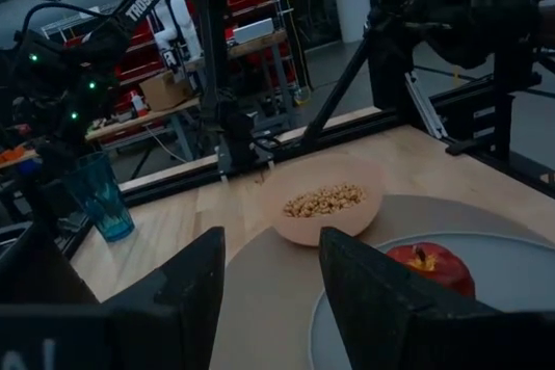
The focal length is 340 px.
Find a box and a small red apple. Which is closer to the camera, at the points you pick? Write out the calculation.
Box: pixel (165, 93), depth ≈ 262.2 cm
Small red apple: pixel (426, 257), depth ≈ 26.3 cm
Compare the depths: 26.3 < 262.2
Closer: small red apple
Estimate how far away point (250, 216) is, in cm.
57.5
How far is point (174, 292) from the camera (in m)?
0.06
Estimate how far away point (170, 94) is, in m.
2.65
